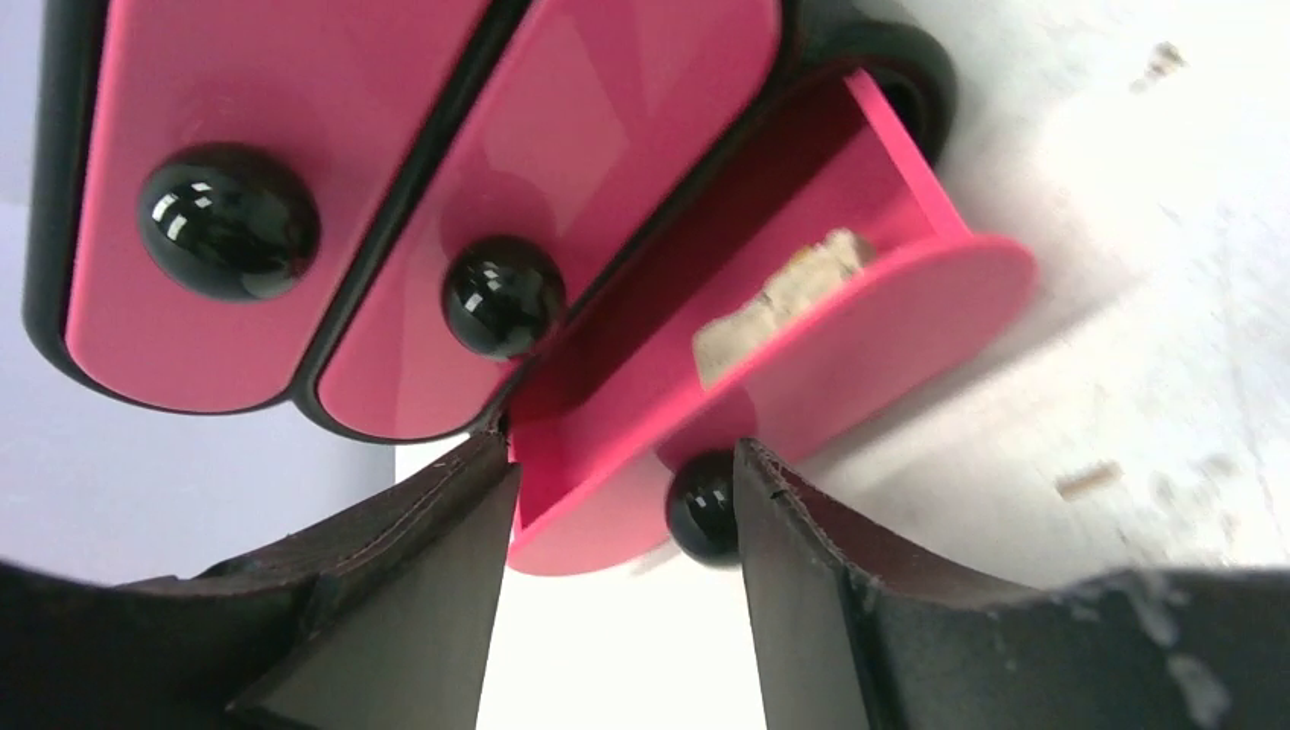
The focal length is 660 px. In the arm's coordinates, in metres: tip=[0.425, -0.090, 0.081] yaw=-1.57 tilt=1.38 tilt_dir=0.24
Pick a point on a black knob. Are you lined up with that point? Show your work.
Black knob: at (230, 227)
Where the gripper would land, going straight down: (693, 464)
Offset right in the image ≈ -0.012 m
Offset up in the image ≈ 0.029 m
Image right, in the arm's axes = (cos(yaw), sin(yaw)) = (cos(-1.57), sin(-1.57)) = (0.001, -1.000)
Image up, in the arm's axes = (-sin(yaw), cos(yaw)) = (1.000, 0.001)
Move = offset right × image right + offset up × image up = -0.012 × (0.001, -1.000) + 0.029 × (1.000, 0.001) = (0.029, 0.012) m
Goal = tip + move = (0.425, -0.090) + (0.029, 0.012) = (0.454, -0.078) m
Distance to move = √(0.029² + 0.012²) = 0.031 m
Lined up (within 0.02 m)? 0.031 ≥ 0.02, so no
